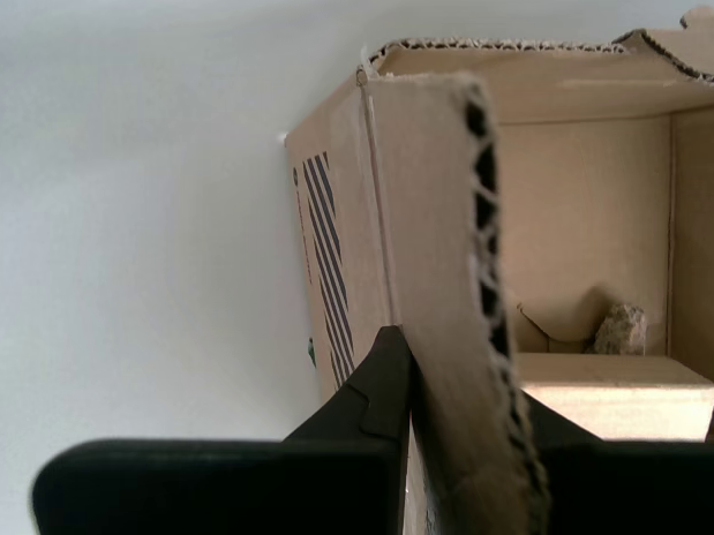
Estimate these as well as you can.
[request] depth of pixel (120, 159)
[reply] Maybe 7.4 in.
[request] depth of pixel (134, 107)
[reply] Maybe 7.4 in.
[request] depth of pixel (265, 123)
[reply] Maybe 7.9 in.
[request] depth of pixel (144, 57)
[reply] Maybe 7.3 in.
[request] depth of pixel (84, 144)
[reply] Maybe 7.3 in.
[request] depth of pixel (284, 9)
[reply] Maybe 7.7 in.
